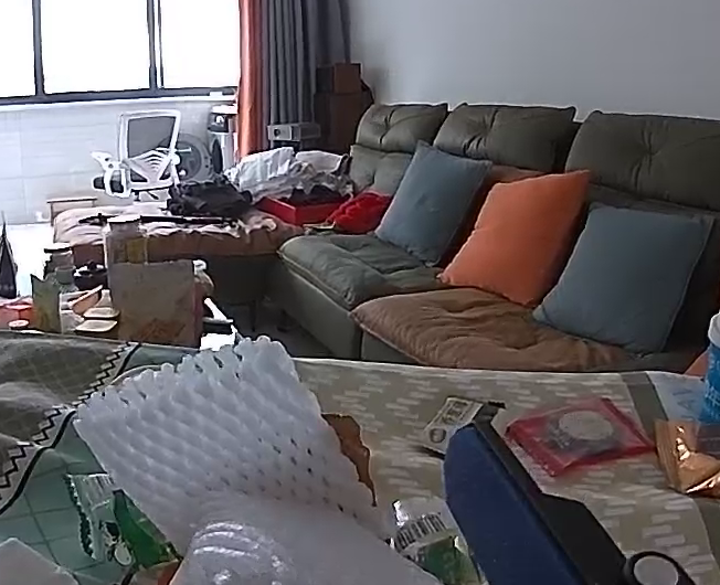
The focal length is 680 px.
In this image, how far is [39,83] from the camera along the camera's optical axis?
177.49 inches

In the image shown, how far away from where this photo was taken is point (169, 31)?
189.46 inches

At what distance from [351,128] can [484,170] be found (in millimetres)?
1569

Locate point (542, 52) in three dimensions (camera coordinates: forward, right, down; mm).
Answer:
(2371, 723, -856)

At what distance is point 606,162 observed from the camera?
6.084 ft

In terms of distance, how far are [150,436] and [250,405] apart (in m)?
0.032

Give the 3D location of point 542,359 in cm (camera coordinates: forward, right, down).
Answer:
(140.6, 39.3, 14.2)

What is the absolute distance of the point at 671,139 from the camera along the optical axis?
5.492 ft

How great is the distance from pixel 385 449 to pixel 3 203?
4.826 m

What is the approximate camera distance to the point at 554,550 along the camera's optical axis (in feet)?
0.265

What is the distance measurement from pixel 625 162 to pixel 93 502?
181.9cm

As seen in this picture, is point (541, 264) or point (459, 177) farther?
point (459, 177)

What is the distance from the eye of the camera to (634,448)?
15.11 inches

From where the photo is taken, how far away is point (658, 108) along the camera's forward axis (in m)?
1.894

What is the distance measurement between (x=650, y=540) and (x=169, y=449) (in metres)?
0.243

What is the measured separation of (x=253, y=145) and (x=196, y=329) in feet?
8.855

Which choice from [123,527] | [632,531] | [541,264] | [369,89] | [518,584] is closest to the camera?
[518,584]

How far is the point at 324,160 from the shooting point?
3194mm

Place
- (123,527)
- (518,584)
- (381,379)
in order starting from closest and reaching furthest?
(518,584) → (123,527) → (381,379)

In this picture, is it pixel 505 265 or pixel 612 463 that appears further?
pixel 505 265

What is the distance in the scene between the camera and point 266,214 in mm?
2889

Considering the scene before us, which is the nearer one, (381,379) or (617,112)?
(381,379)

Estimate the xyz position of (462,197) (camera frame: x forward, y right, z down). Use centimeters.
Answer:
(224.2, 34.8, -30.8)
